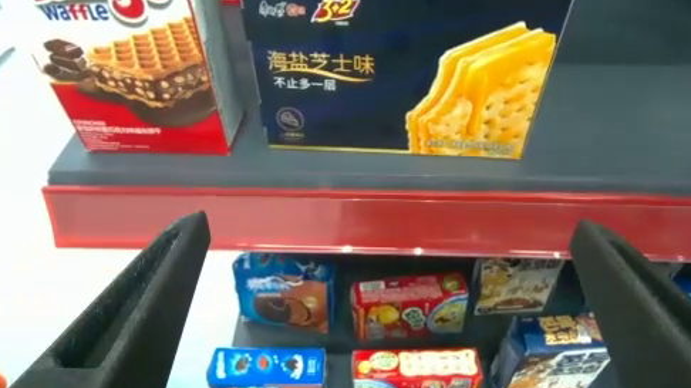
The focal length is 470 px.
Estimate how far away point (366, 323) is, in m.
0.597
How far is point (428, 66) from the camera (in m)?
0.245
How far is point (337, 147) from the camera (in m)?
0.294
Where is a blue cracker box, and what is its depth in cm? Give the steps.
Location: (265, 381)
Edge pixels: (208, 382), (324, 382)
Size in pixels = 324 − 208 = 116 px
True size ≈ 12.9 cm
Distance from the camera = focal length × true size ÷ size in pixels = 470 × 12.9 ÷ 116 = 52.3 cm
